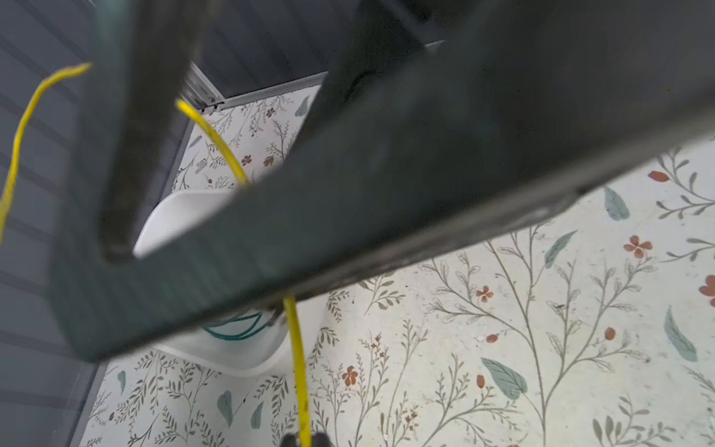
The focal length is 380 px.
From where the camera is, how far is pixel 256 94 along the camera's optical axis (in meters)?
0.59

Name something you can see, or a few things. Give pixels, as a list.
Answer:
- yellow cable [301,370]

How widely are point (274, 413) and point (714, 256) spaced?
33.9 centimetres

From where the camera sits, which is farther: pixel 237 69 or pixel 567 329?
pixel 237 69

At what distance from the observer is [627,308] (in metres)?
0.28

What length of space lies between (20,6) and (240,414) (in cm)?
50.1

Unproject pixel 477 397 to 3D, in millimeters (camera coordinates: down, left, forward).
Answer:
(119, -84, 284)

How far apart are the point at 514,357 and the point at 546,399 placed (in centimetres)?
3.1

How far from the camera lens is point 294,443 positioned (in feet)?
0.29

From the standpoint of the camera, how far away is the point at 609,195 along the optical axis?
31.5 centimetres

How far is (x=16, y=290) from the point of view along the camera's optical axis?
1.243ft

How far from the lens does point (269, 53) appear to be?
562 millimetres

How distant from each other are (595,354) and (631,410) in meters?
0.03

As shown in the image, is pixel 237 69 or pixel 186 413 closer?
pixel 186 413

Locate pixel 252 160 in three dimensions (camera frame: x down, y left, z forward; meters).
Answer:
(-0.079, 0.143, 0.494)

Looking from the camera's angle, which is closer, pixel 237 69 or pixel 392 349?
pixel 392 349

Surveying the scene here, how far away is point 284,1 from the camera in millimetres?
488

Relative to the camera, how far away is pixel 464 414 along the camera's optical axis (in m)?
0.28
